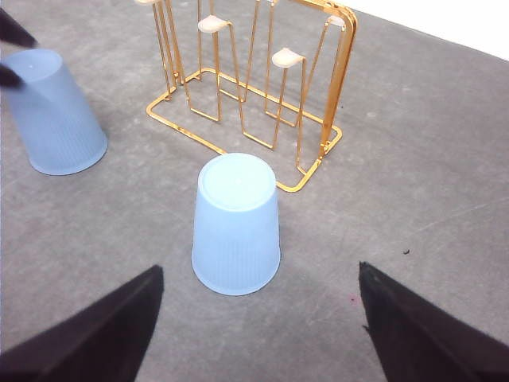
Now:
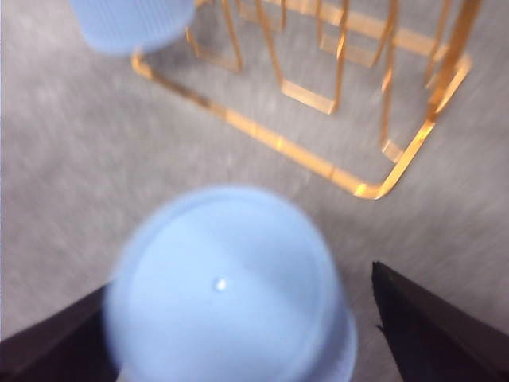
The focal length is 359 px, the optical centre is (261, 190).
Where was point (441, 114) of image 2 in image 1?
[327, 155]
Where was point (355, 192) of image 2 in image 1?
[283, 188]
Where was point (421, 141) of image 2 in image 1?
[317, 165]
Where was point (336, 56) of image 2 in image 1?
[275, 118]
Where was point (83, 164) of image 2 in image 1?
[118, 166]
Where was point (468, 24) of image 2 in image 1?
[333, 108]
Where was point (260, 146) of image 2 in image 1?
hidden
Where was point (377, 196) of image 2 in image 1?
[294, 191]
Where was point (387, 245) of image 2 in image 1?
[298, 213]
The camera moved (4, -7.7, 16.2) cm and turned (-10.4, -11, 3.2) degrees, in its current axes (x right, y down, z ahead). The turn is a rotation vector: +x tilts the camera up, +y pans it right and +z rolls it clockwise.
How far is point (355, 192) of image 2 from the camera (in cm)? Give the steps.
Same point in image 1: (283, 188)
Lens distortion: small
Corrected for the turn = (283, 188) rotated by (10.4, 11, -3.2) degrees = (353, 117)
Parallax in y = 117 - 192 = -75 px
Pixels from centre = 117 - 190 = -73 px
Depth = (focal length · move down - pixels from centre · move ahead) / parallax = (359 · (-7.7) - (-73) · 16.2) / (-75) = (-2764.3 - (-1182.6)) / (-75) = -1581.7 / (-75) = 21.1 cm
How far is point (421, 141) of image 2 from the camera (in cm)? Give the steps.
Same point in image 1: (317, 165)
Lens distortion: small
Corrected for the turn = (317, 165) rotated by (10.4, 11, -3.2) degrees = (390, 89)
Parallax in y = 89 - 141 = -52 px
Pixels from centre = 89 - 190 = -101 px
Depth = (focal length · move down - pixels from centre · move ahead) / parallax = (359 · (-7.7) - (-101) · 16.2) / (-52) = (-2764.3 - (-1636.2)) / (-52) = -1128.1 / (-52) = 21.7 cm
